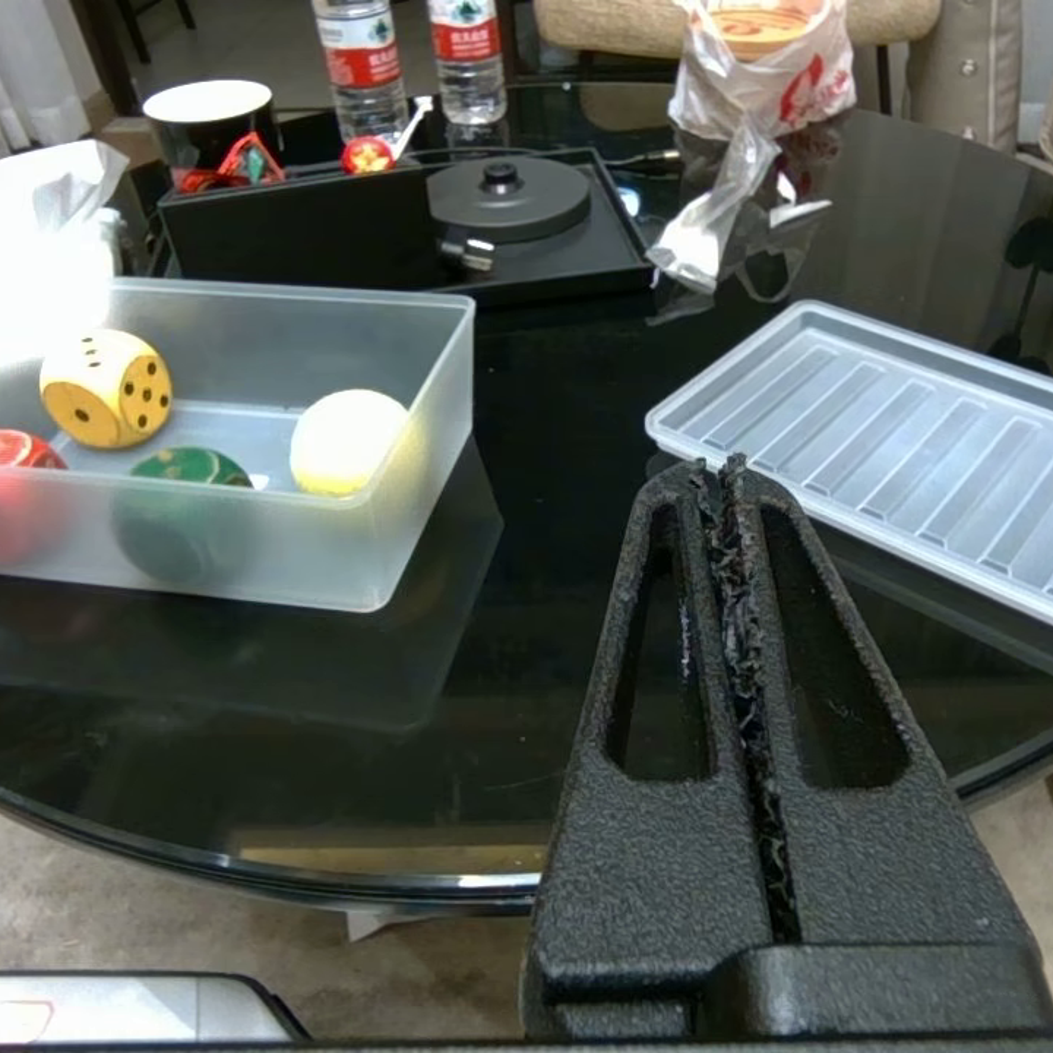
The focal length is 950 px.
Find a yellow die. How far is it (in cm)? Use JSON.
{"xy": [108, 392], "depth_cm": 49.7}
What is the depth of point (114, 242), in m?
0.686
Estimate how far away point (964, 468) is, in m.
0.506
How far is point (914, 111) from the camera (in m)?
1.622
